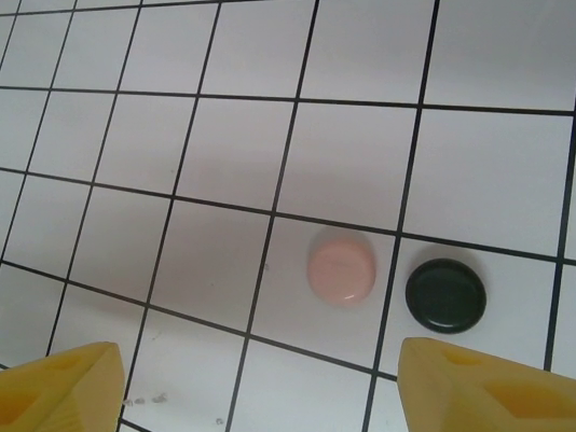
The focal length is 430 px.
With the gripper at the image centre, which of its sides is less likely to bump the closed black round case at 446,294, left or right? Return JSON.

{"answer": "left"}

For the white tiles at 175,137 to come late in a sideways sweep across the picture, which side should the sweep start on, left or right? Return JSON.

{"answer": "right"}

